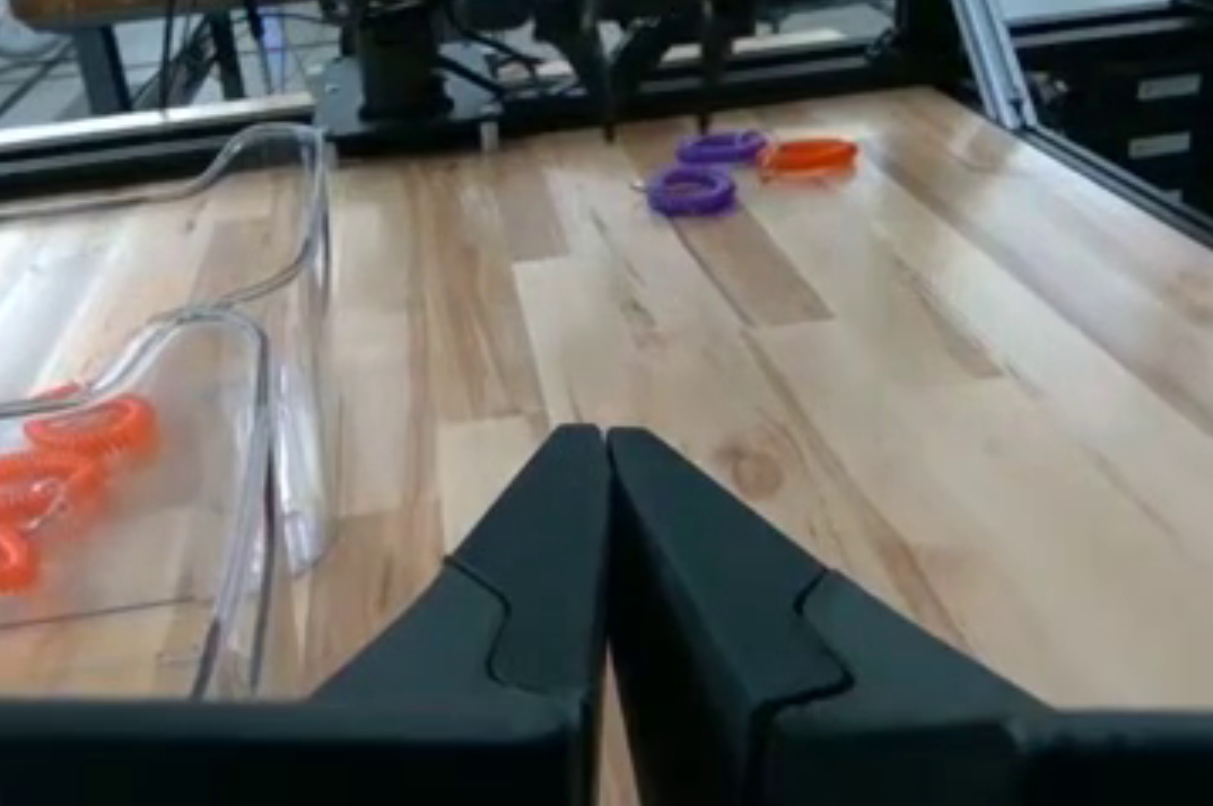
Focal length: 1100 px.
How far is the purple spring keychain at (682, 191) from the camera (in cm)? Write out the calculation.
True size ≈ 4.9 cm
Edges: (645, 191), (733, 191)
Size in the image = 733 - 645 = 88 px
Depth = focal length * true size / size in the image = 1100 * 4.9 / 88 = 61.2 cm
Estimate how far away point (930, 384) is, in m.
0.420
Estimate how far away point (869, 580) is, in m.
0.325
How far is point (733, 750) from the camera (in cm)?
6.6
